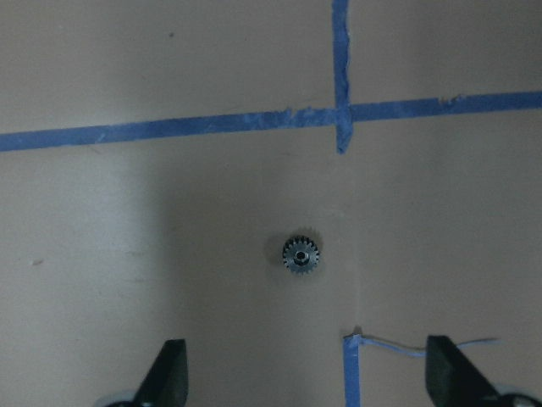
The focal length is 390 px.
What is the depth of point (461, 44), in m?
0.22
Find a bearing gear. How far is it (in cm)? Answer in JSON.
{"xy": [300, 250], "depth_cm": 23.5}
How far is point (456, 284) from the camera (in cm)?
24.8
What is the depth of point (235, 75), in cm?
22.0
